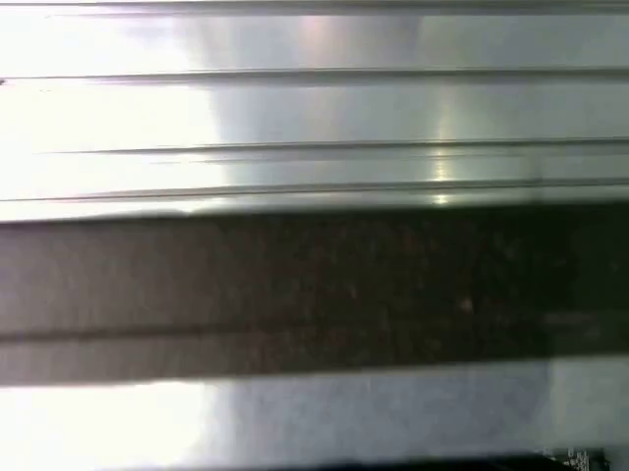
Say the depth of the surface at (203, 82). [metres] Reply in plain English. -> Around 0.203 m.
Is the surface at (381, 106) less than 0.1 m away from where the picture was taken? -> no
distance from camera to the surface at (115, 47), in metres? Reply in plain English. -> The surface at (115, 47) sits about 0.199 m away.
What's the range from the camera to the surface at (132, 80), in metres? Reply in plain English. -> The depth is 0.202 m.
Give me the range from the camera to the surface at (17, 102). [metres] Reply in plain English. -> Roughly 0.199 m.
